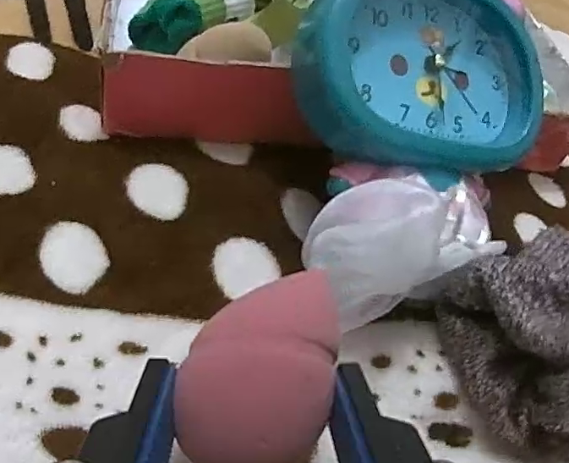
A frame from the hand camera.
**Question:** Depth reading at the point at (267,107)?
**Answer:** Roughly 225 millimeters

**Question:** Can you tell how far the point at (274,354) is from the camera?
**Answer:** Roughly 109 millimeters

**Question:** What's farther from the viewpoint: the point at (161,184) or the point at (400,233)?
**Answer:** The point at (161,184)

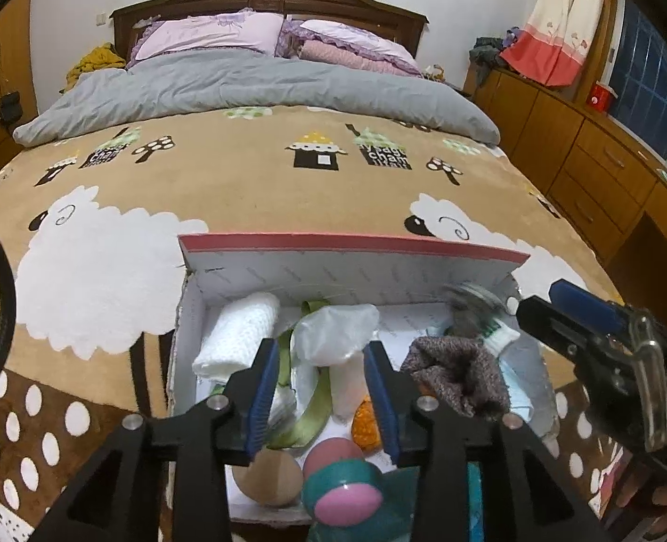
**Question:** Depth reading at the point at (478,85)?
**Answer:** Roughly 1600 millimeters

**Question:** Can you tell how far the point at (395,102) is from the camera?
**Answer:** Roughly 728 millimeters

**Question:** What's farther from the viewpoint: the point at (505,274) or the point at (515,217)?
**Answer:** The point at (515,217)

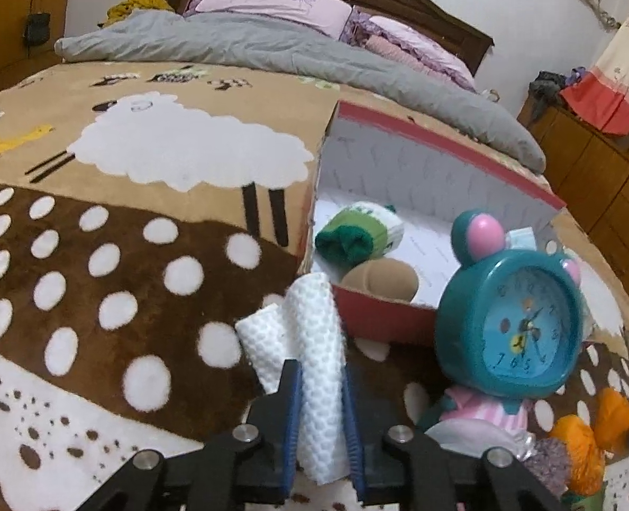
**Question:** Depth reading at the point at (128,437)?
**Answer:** Roughly 121 millimeters

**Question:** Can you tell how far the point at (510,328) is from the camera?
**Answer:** Roughly 159 millimeters

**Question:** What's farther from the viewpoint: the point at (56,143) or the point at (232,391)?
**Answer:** The point at (56,143)

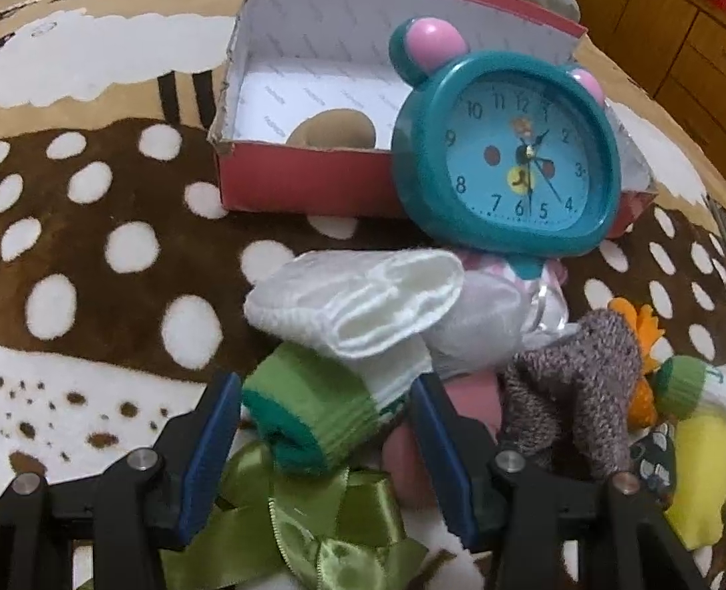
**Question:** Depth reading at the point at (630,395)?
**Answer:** Roughly 133 millimeters

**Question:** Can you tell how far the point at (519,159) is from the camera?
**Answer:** Roughly 160 millimeters

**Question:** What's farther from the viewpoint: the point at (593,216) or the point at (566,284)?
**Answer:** The point at (566,284)

